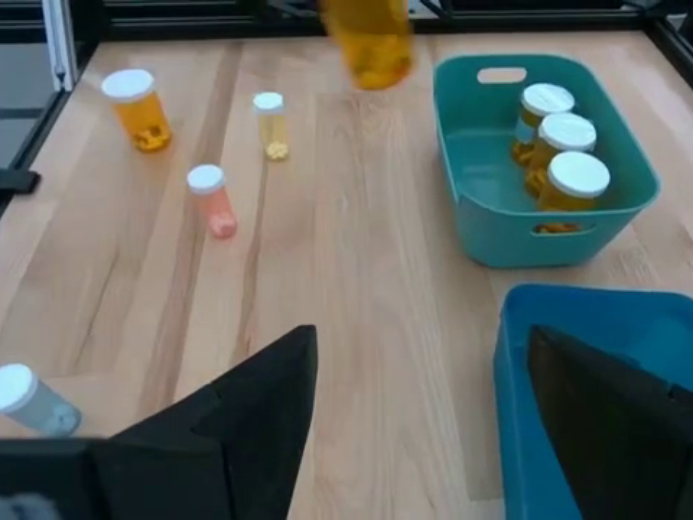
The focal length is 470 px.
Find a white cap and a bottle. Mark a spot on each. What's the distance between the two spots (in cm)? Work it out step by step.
White cap: at (578, 172), depth: about 35.2 cm
Bottle: at (205, 178), depth: about 35.3 cm
Difference in the image plane: about 28.2 cm
Depth difference = 35.3 - 35.2 = 0.1 cm
Straight-line distance = sqrt(difference in the image plane^2 + depth difference^2) = sqrt(28.2^2 + 0.1^2) = 28.2 cm
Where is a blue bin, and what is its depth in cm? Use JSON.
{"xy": [654, 327], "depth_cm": 30.8}
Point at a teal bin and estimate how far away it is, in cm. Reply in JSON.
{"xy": [497, 217], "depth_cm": 32.2}
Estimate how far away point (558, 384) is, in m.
0.090
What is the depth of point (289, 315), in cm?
35.1
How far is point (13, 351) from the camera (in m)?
0.330
